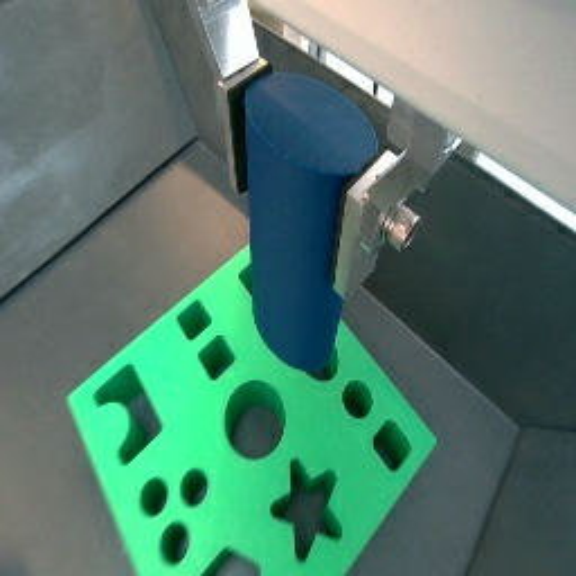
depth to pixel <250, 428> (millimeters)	348
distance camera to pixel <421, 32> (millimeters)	68
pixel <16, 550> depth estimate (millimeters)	302
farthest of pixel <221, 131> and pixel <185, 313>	pixel <221, 131>
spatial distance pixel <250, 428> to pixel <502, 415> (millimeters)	258
